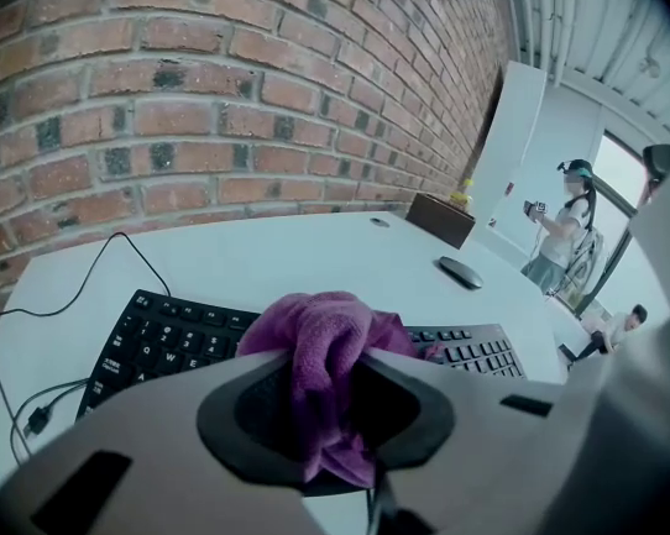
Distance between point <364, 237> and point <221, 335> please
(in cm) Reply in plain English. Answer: The estimated distance from point <221, 335> to point <364, 237> is 32.5 centimeters.
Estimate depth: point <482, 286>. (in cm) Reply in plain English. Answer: From the viewpoint of this photo, point <482, 286> is 36.5 centimeters away.
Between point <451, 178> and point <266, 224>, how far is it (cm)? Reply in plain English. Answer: The segment joining point <266, 224> and point <451, 178> has a length of 114.9 centimeters.
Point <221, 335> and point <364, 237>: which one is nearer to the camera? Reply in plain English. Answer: The nearer to the camera, of point <221, 335> and point <364, 237>, is point <221, 335>.
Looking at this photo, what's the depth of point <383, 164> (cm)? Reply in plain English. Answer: The scene depth at point <383, 164> is 49.4 centimeters.
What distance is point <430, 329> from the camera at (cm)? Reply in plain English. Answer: Point <430, 329> lies at roughly 18.4 centimeters from the camera.
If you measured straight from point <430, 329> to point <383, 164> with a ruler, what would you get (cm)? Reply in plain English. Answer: Point <430, 329> and point <383, 164> are 48.2 centimeters apart.
